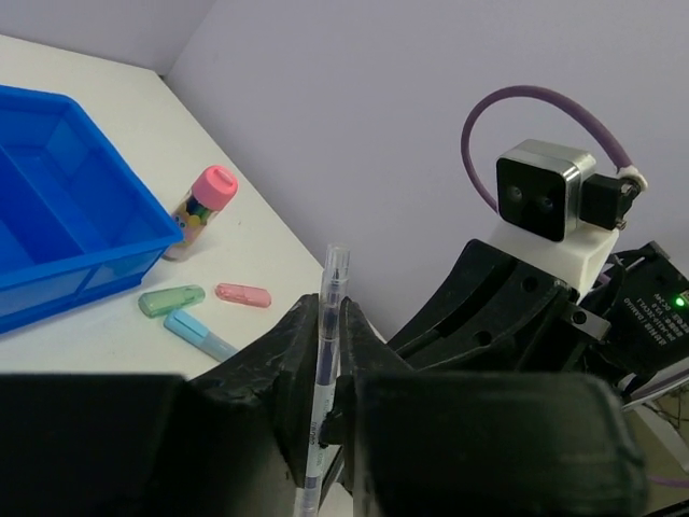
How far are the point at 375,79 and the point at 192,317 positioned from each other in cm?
50.5

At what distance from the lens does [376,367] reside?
0.086m

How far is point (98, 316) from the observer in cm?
39.6

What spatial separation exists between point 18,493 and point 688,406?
103.3cm

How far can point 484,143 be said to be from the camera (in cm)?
69.1

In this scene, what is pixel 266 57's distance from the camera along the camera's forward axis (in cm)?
77.0

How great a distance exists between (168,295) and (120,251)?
0.113m

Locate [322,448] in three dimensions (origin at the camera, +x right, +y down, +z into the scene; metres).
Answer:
(-0.009, 0.074, 0.167)

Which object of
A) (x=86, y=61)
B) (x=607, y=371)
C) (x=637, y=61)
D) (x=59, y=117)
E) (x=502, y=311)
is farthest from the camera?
(x=86, y=61)

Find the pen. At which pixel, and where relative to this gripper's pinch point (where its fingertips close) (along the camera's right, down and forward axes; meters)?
(334, 283), offset (0.003, -0.009, -0.007)

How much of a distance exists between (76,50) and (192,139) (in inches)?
8.18

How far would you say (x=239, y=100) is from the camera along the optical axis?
806 millimetres

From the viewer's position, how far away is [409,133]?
724mm

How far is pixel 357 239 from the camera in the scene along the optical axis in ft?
2.626

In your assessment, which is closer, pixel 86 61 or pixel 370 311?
pixel 86 61

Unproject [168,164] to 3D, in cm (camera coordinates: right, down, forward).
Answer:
(-26.7, -14.9, 63.9)

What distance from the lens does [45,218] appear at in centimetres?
36.1

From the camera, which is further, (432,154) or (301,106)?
(301,106)
